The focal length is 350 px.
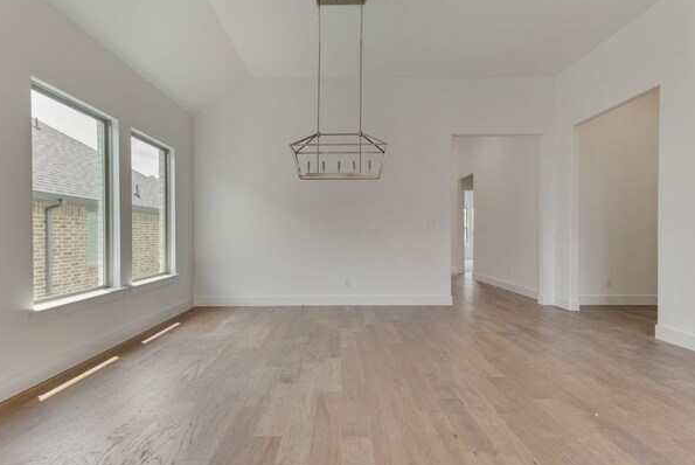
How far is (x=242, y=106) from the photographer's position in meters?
4.92

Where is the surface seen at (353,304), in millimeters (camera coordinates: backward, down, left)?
(-4912, 1001, -81)

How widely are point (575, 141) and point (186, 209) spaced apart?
519 cm

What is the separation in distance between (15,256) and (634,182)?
22.1 feet

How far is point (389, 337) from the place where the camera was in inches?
135

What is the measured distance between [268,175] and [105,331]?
8.83 ft

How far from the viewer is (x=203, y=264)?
4.90 metres

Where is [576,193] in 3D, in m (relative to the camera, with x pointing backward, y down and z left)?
(-4.62, -0.51, -2.98)

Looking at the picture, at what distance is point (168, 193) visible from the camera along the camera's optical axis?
444 cm

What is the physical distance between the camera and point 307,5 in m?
3.37

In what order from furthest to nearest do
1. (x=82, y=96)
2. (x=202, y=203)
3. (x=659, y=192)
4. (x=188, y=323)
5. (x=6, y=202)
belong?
(x=202, y=203), (x=188, y=323), (x=659, y=192), (x=82, y=96), (x=6, y=202)

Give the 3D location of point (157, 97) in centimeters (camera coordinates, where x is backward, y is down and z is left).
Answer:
(-393, -150, 211)

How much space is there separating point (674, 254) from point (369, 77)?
392 centimetres

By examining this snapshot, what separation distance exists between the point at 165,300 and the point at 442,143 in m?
4.11

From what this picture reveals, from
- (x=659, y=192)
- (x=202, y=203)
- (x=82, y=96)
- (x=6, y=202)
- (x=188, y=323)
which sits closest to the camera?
(x=6, y=202)

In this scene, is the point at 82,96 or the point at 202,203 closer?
the point at 82,96

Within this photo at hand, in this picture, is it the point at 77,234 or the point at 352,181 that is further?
the point at 352,181

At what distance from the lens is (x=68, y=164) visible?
2.76 metres

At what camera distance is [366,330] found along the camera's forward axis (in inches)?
145

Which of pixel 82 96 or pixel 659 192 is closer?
pixel 82 96

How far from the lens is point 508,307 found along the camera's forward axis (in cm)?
479

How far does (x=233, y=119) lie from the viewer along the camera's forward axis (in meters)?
4.92

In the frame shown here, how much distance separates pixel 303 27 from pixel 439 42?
1542 mm
